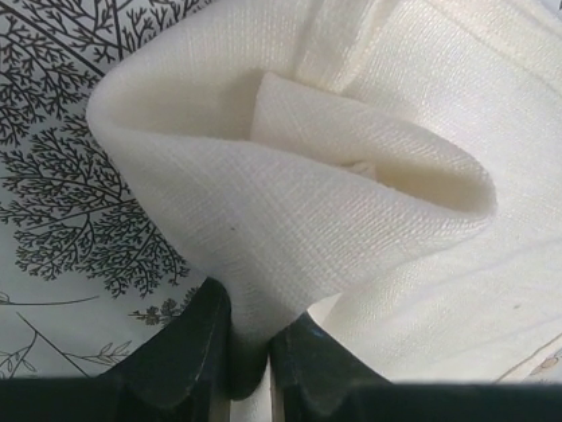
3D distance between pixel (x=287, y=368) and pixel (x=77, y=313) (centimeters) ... 9.1
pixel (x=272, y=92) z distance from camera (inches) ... 4.7
